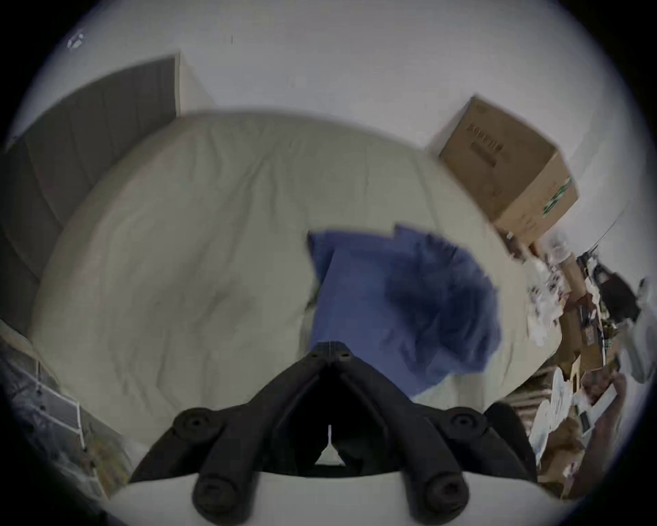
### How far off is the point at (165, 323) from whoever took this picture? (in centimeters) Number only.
18.8

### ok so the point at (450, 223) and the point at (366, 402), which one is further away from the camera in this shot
point at (450, 223)

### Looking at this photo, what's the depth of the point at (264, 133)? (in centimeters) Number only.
52.6

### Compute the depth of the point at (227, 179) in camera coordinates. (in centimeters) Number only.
35.6

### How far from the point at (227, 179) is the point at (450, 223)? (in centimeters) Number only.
59.2

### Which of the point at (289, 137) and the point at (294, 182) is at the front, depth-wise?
point at (294, 182)

